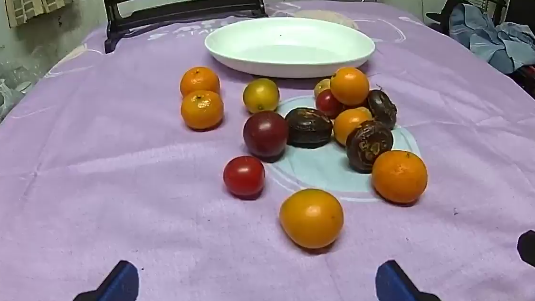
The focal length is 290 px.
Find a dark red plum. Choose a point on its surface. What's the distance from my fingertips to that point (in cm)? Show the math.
Where the fingertips would meet: pixel (254, 255), depth ~ 13.1 cm
Dark red plum: pixel (265, 135), depth ~ 23.1 cm
Forward = object depth - fingertip depth = 23.1 - 13.1 = 10.0 cm
Right of the fingertips ~ 0.9 cm
Down from the fingertips ~ -6.9 cm
Total distance = sqrt(forward**2 + right**2 + down**2) = sqrt(10.0**2 + 0.9**2 + (-6.9)**2) = 12.2 cm
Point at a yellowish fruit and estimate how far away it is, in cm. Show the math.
Position in the image: (261, 94)
Edges: (243, 98), (279, 93)
Span in the image = sqrt((279 - 243)**2 + (98 - 93)**2) = 36 px
Physical span ~ 3.7 cm
Distance from the camera = focal length * physical span / span in the image = 290 * 3.7 / 36 = 29.8 cm
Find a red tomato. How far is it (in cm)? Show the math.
Position in the image: (244, 177)
Edges: (223, 178), (265, 178)
Span in the image = 265 - 223 = 42 px
Physical span ~ 3.0 cm
Distance from the camera = focal length * physical span / span in the image = 290 * 3.0 / 42 = 20.7 cm
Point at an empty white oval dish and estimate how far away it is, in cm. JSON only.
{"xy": [237, 46], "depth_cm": 44.5}
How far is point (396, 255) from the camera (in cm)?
17.2
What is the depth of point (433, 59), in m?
0.418
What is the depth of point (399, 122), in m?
0.285
